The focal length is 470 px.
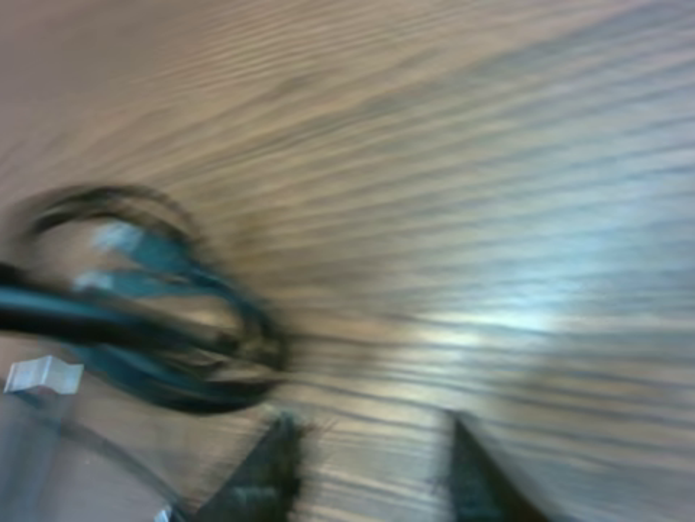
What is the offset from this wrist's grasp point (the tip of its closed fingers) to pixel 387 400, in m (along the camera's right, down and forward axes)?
(0.011, 0.026, 0.107)

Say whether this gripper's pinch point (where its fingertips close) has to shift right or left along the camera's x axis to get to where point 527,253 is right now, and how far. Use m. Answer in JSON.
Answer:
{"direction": "right", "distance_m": 0.065}

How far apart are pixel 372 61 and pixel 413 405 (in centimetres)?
16.0

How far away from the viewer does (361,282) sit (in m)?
0.214

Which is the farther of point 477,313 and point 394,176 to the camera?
point 394,176

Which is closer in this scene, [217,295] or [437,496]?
[437,496]

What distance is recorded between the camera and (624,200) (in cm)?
16.7

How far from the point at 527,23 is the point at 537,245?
95 millimetres

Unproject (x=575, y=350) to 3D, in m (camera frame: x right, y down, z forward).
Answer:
(0.085, 0.033, 0.169)

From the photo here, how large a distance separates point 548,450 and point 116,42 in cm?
34.7

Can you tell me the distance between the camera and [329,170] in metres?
0.229

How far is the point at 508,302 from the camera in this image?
182mm

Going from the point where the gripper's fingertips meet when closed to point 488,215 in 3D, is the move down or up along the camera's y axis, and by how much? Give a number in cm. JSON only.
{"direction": "up", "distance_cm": 5.3}

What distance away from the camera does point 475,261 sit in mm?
191

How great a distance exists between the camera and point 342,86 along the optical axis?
231 mm

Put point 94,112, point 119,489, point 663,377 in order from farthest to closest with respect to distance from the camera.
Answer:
point 94,112 → point 119,489 → point 663,377

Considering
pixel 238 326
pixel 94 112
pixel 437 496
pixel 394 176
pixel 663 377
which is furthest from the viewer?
pixel 94 112

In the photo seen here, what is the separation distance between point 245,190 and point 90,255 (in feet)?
0.404

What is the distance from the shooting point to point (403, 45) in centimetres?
21.9

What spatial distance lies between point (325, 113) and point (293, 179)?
0.118ft

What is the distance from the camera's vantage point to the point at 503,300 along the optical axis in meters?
0.184

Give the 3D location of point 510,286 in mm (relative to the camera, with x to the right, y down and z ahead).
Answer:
(65, 10, 183)

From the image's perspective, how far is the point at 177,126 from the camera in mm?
282

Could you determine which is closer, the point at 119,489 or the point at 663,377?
the point at 663,377

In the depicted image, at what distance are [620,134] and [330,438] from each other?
0.571ft

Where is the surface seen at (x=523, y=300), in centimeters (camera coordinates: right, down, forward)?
(6.9, 1.6, 18.0)

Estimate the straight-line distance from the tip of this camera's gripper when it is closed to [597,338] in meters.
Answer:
0.111
